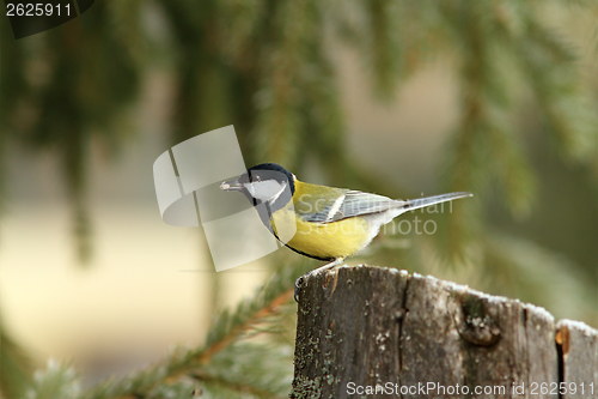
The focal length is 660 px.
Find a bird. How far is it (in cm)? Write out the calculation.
Pixel: (321, 213)
Opposite edges: (220, 187), (471, 194)
Apparent size = sqrt((471 - 220)^2 + (194 - 187)^2) = 251 px
Physical size: about 13.7 cm
Depth = focal length * physical size / apparent size = 660 * 13.7 / 251 = 36.0 cm
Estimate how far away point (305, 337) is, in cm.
26.9
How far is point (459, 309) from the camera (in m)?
0.25
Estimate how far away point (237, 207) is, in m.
0.41
